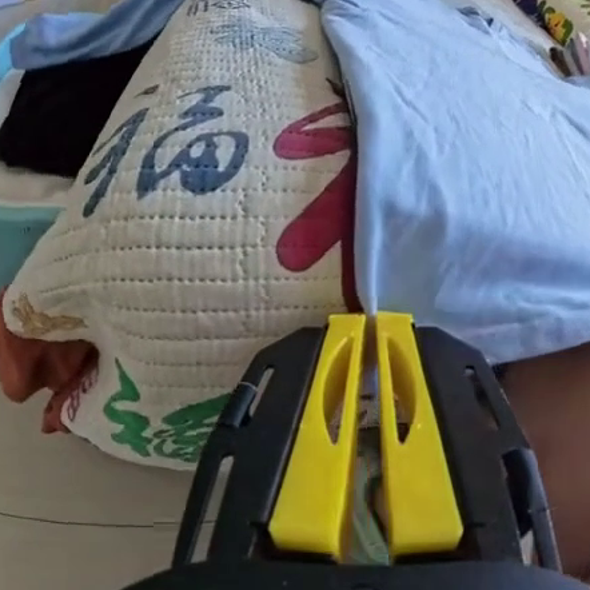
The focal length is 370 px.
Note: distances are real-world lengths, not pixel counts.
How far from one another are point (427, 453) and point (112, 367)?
19.7 centimetres

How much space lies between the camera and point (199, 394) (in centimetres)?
19.5

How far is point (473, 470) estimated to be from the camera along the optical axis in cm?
6.4

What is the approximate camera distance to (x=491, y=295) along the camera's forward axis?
0.193 meters

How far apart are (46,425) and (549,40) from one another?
1905 millimetres

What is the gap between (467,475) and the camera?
6.3cm

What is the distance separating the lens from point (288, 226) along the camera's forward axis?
177 mm

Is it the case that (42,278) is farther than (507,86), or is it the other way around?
(507,86)

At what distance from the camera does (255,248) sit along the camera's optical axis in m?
0.173

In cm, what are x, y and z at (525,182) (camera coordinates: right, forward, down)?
(16.4, 23.1, -8.5)

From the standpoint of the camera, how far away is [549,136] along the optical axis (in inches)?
12.42

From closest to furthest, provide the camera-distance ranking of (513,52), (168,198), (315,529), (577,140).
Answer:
(315,529)
(168,198)
(577,140)
(513,52)

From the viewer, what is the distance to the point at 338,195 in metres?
0.188

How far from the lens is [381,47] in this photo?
286 mm

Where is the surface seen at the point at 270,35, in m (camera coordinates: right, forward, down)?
(-0.030, 0.273, -0.214)

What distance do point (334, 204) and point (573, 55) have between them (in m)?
1.009

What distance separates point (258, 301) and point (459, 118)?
21.4 cm

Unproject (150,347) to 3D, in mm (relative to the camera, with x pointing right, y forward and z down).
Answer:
(-73, 181, 25)

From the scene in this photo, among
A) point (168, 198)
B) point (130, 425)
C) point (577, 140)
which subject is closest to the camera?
point (168, 198)

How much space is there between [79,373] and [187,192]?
0.755 feet

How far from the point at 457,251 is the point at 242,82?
0.174m

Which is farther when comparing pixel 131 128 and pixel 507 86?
pixel 507 86
